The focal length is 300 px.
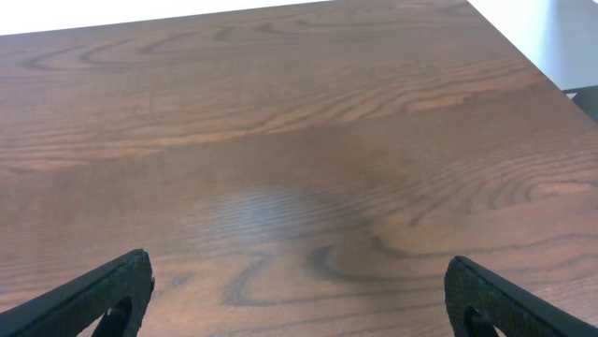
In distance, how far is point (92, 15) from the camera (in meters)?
0.610

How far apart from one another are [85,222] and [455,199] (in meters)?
0.458

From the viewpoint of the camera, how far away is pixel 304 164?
412mm

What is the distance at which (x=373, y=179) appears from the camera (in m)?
0.399

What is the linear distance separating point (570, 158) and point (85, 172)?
2.185ft

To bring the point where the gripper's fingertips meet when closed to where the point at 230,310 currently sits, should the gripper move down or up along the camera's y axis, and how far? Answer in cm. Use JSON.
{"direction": "down", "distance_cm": 11.2}

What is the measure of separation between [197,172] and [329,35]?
36.9 cm

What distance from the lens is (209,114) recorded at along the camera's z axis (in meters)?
0.463

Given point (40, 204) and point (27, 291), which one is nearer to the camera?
point (27, 291)

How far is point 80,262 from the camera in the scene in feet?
1.103

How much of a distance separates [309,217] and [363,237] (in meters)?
0.068

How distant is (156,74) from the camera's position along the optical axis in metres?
0.514

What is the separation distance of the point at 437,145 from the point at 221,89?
1.125ft

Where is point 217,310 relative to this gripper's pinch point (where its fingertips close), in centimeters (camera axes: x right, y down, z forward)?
(-8.1, 11.2, 21.5)

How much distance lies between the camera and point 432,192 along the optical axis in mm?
389

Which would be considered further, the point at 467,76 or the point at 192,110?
the point at 467,76

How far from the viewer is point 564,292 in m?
0.321

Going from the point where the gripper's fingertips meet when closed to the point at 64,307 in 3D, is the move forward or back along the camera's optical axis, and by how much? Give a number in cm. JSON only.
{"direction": "back", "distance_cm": 3.0}

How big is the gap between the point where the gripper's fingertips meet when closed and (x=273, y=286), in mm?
248

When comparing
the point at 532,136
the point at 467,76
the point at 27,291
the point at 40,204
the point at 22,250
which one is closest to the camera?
the point at 27,291

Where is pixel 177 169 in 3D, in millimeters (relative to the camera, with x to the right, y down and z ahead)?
(-160, 4, 406)

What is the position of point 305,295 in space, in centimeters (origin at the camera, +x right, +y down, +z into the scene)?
(0.9, 13.5, 31.9)

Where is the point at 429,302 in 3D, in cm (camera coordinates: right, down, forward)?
(14.0, 14.2, 31.6)

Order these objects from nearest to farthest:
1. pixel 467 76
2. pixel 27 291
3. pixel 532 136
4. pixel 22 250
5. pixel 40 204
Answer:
pixel 27 291
pixel 22 250
pixel 40 204
pixel 532 136
pixel 467 76

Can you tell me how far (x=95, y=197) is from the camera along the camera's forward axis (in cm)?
38.2

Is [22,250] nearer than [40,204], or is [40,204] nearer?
[22,250]

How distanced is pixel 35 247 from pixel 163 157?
0.173 meters
